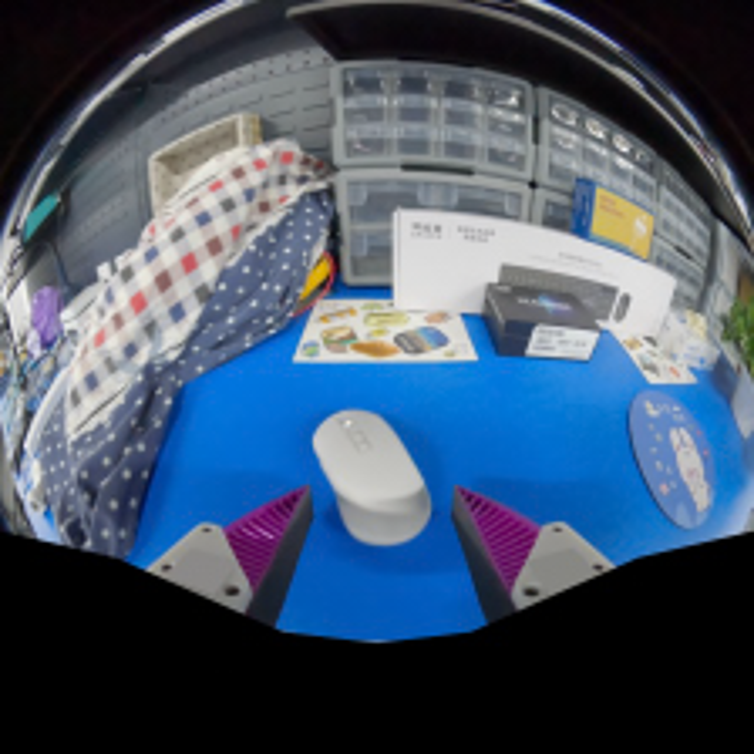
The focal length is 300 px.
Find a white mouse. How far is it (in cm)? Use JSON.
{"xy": [382, 499], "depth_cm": 17.8}
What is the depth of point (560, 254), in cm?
31.6
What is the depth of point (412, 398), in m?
0.281
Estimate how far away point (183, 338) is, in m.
0.271
